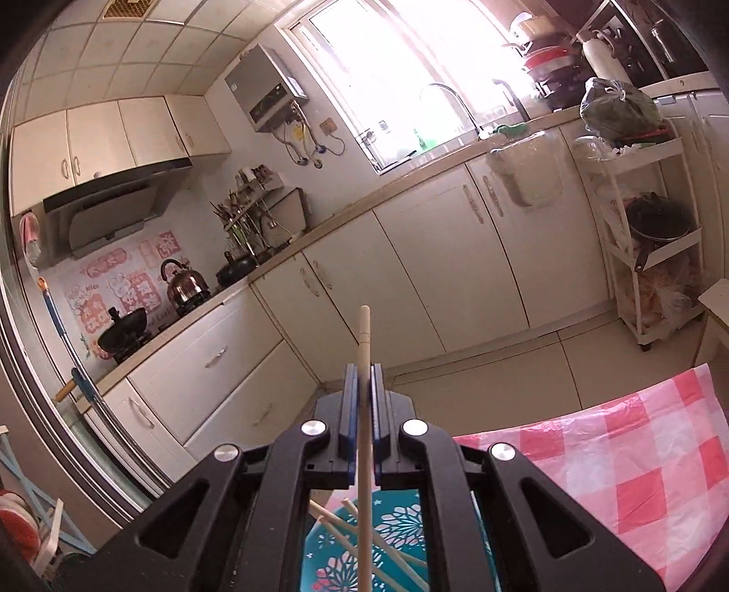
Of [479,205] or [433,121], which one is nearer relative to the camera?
[479,205]

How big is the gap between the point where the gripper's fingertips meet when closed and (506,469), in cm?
8.0

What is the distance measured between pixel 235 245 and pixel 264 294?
0.665 m

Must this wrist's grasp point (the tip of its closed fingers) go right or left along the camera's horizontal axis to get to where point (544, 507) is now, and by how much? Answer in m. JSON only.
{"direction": "right", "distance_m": 0.045}

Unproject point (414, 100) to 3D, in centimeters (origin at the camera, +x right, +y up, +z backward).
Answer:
(27.1, 109.8, -119.4)

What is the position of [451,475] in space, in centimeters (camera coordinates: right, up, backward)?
(2.2, -4.4, -6.0)

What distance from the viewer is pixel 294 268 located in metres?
1.215

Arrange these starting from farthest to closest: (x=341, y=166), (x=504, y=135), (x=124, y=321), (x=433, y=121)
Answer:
(x=341, y=166) > (x=433, y=121) > (x=124, y=321) > (x=504, y=135)

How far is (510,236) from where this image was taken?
2.743 ft

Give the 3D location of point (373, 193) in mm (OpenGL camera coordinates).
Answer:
(32, 398, -945)

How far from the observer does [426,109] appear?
119.3 centimetres

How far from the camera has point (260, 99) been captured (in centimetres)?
122.4

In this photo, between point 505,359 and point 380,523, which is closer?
point 380,523

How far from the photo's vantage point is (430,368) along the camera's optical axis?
1234 mm

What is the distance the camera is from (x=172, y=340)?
0.907 m

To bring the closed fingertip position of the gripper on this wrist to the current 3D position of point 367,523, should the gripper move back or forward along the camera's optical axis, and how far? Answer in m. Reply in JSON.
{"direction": "back", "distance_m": 0.039}

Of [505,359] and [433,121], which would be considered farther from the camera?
[433,121]

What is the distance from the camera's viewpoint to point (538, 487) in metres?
0.051

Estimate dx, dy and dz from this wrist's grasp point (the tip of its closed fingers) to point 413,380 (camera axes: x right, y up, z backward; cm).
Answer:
(22.5, -30.5, -110.5)

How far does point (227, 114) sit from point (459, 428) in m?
2.303

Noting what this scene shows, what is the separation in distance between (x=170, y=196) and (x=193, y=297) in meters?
0.710

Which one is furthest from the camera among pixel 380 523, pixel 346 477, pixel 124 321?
pixel 124 321

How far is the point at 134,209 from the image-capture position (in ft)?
3.690

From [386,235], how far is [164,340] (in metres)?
0.950

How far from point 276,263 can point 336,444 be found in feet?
4.088

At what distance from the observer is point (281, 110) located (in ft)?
4.139

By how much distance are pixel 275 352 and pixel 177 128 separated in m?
1.577
